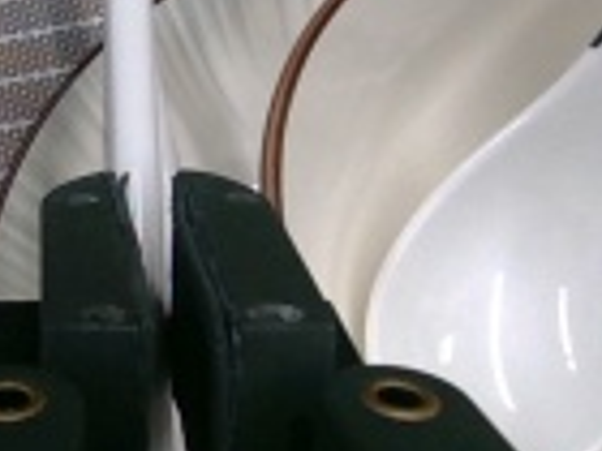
Operator: The point at (66, 431) or the point at (217, 143): which one is farther away from the camera?
Robot: the point at (217, 143)
Operator: how far away is the point at (500, 92) from the camera in this shot
I need it in centimetres.
Robot: around 17.1 cm
Operator: Where along the depth axis is the point at (324, 182), counting from the camera, in centimetres?
Robot: around 15.3 cm
Operator: What's the camera's distance to the point at (466, 337), in centimetres?
Robot: around 16.1 cm
Operator: If I drew a straight line from the point at (324, 182) to the point at (500, 92), how long would it be, in centimetres?
Robot: around 3.8 cm
Operator: I want to know how far the point at (225, 131) is from the camera. I need it in centimetres.
Robot: around 19.0 cm
Operator: From the camera, how far is the point at (522, 199), in centimetres?
Robot: around 16.1 cm
